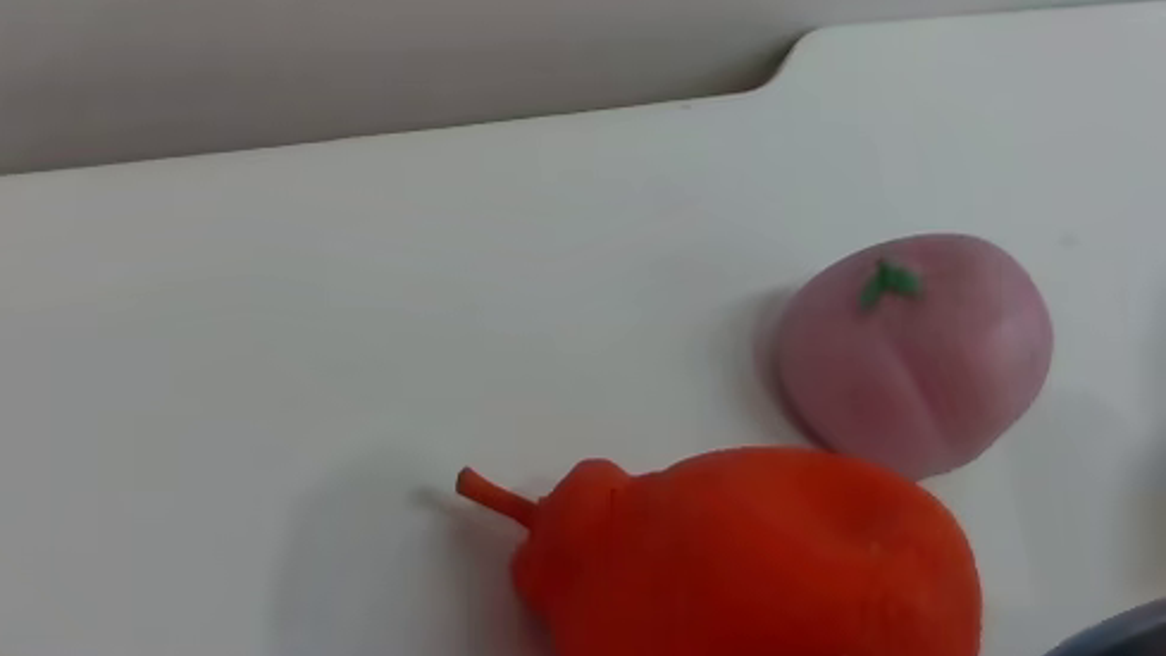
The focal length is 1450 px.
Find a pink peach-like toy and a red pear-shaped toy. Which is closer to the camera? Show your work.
Pink peach-like toy: pixel (912, 349), depth ≈ 35.5 cm
Red pear-shaped toy: pixel (749, 645), depth ≈ 25.8 cm
Compare the depths: 25.8 < 35.5
Answer: red pear-shaped toy
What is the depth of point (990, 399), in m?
0.356
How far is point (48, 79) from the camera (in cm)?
33.8
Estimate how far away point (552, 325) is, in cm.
36.7
